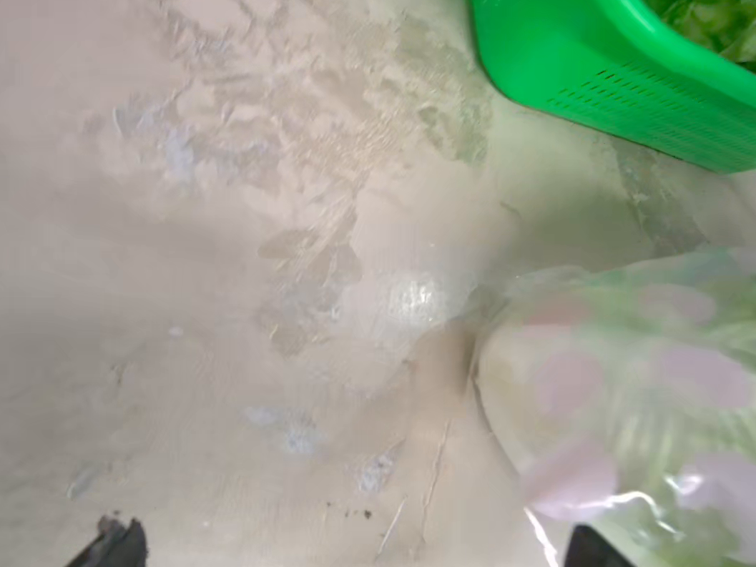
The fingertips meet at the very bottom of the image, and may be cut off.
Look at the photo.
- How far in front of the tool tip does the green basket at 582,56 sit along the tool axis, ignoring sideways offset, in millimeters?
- 208 mm more.
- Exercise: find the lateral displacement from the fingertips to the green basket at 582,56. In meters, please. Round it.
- That's 0.12 m to the right.
